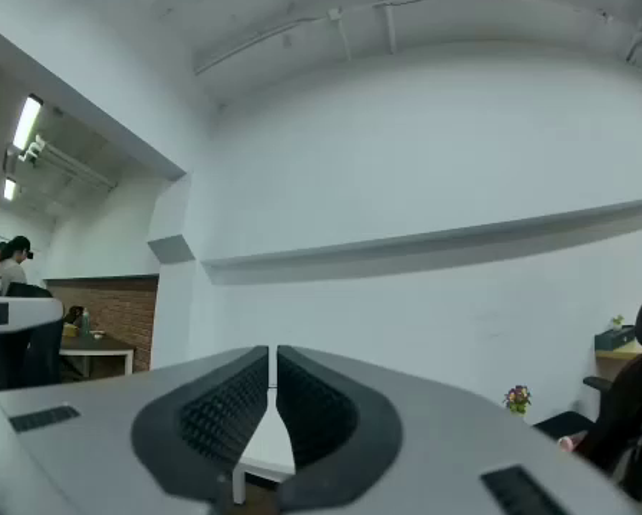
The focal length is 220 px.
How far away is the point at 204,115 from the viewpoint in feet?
5.160

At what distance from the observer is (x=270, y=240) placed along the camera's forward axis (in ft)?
4.107

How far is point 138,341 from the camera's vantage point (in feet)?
5.102

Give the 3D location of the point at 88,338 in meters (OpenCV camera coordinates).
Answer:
(-2.157, 0.872, 1.301)

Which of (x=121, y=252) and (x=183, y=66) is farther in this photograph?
(x=121, y=252)

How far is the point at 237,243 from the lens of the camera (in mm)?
1305

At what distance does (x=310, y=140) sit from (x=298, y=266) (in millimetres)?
867

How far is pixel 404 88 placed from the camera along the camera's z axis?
4.278 feet

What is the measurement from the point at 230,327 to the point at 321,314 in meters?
0.617

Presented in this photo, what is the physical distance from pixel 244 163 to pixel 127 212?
5.648 feet

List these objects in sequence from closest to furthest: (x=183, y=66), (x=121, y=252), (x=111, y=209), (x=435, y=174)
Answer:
(x=435, y=174)
(x=183, y=66)
(x=121, y=252)
(x=111, y=209)

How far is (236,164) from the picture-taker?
4.910 feet

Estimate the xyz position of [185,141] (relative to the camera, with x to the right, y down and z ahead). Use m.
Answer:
(-1.039, -0.920, 1.352)

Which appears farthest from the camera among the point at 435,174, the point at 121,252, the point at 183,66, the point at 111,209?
the point at 111,209

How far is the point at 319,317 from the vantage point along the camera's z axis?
1234mm

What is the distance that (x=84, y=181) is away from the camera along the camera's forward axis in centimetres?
216.0

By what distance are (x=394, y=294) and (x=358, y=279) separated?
0.207 metres

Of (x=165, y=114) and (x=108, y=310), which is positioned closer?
(x=165, y=114)

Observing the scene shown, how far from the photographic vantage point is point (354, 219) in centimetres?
116.4

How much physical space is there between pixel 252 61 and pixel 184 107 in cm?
74.0

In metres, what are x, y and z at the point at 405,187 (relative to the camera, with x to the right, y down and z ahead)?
(0.465, -0.364, 1.138)

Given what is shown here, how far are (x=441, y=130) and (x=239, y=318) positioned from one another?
1.739m

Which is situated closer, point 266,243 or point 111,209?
point 266,243
